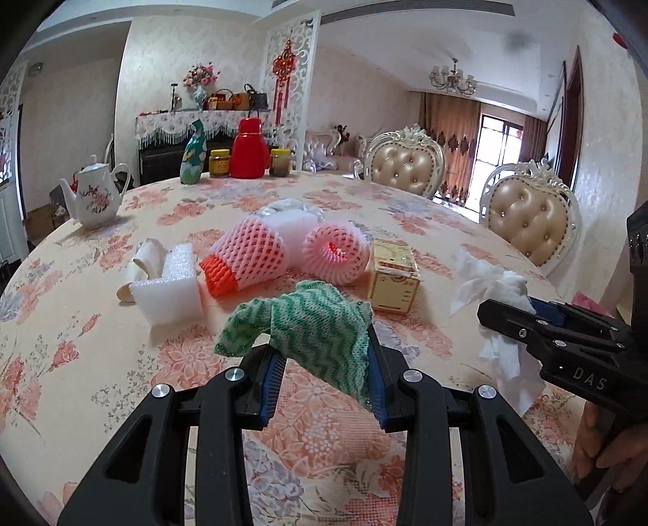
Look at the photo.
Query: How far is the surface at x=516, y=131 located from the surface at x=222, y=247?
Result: I get 582.4 cm.
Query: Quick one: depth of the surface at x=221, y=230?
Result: I'd estimate 43.1 cm.
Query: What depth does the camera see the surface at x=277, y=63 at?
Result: About 213.9 cm from the camera.
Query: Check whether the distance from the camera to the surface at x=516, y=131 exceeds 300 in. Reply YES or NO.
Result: NO.
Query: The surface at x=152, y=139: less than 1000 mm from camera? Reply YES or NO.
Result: NO.
